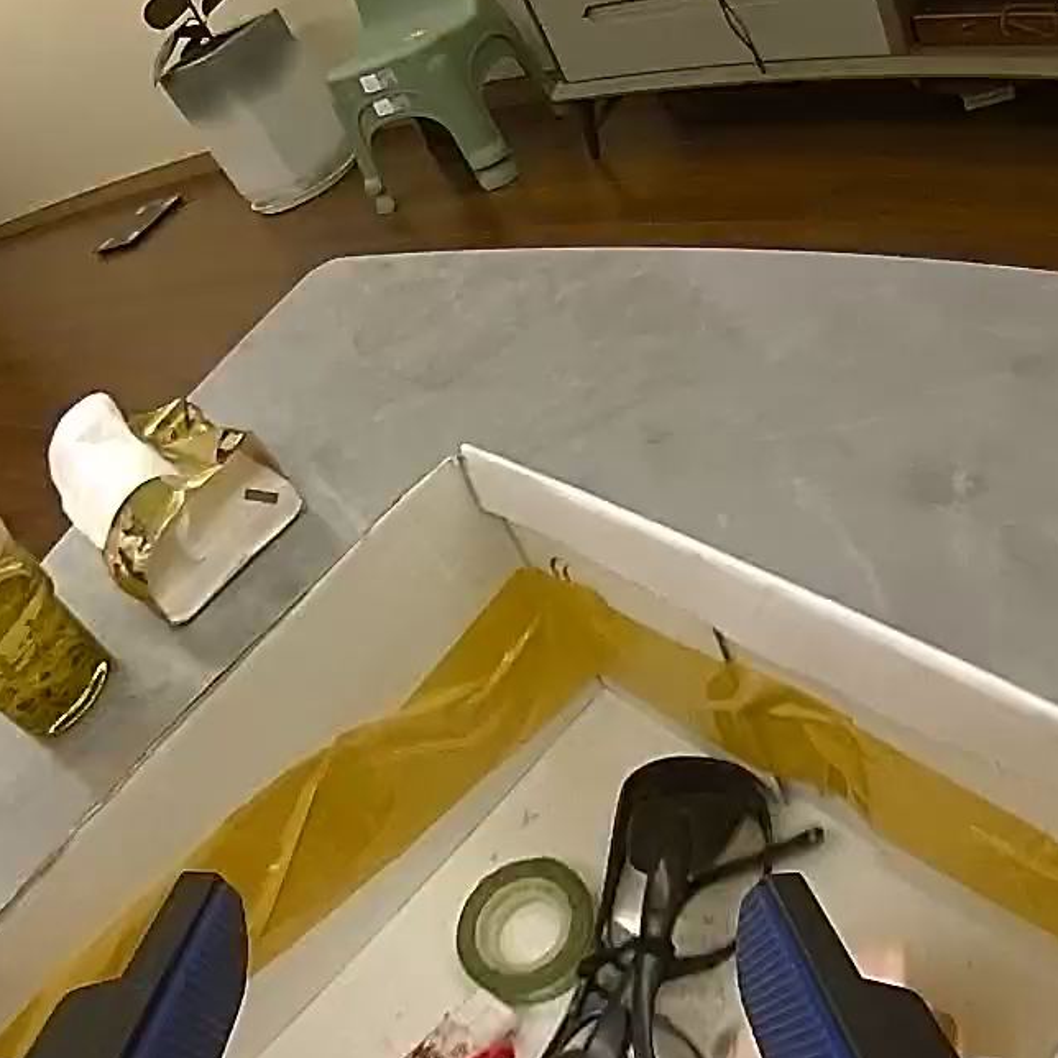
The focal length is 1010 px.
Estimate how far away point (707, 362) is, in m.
0.473
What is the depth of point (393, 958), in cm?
33.8
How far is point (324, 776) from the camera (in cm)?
30.2
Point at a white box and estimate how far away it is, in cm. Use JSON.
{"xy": [1032, 794], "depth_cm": 18.3}
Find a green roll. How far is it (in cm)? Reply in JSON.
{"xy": [521, 965], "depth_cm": 31.4}
